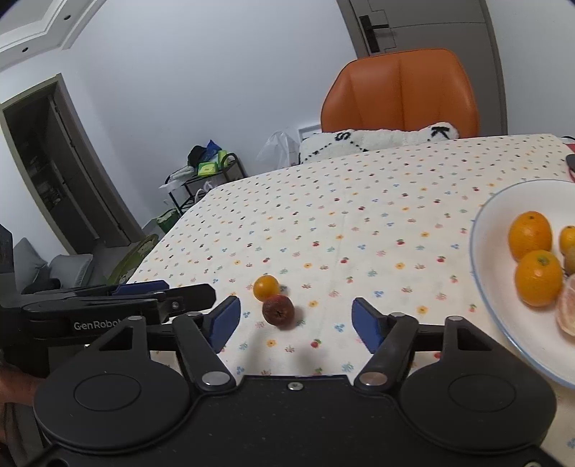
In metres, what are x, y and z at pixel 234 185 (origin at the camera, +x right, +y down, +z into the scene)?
(-0.122, -0.105, 0.525)

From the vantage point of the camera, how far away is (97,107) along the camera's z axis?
5.956 feet

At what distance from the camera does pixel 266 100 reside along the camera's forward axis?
1561 mm

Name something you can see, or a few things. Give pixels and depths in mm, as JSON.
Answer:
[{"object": "flower-print tablecloth", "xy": [359, 222], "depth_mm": 285}, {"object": "white plate", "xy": [488, 273], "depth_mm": 144}, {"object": "dark red fruit", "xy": [278, 311], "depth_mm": 200}]

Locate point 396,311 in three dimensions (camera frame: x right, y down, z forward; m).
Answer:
(0.074, 0.054, 0.183)

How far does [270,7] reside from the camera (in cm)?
114.6

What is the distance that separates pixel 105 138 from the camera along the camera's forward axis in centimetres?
202.9

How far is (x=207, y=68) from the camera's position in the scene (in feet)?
4.860

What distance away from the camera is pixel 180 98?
165.7 centimetres

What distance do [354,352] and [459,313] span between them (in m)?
0.080

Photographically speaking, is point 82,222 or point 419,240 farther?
point 82,222

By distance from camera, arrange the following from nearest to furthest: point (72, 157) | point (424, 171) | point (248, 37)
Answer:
point (424, 171)
point (248, 37)
point (72, 157)

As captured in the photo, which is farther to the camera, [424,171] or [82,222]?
[82,222]

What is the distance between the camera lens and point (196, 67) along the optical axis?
1485 mm

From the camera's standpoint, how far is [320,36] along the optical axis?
4.011 feet

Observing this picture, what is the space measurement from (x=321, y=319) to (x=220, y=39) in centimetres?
182.3

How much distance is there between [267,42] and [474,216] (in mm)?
1624

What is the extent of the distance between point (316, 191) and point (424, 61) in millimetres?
524
